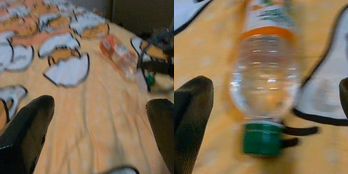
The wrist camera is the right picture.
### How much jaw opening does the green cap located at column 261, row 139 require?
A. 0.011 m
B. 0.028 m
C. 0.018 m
B

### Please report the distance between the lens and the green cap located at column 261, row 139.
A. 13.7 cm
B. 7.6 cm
A

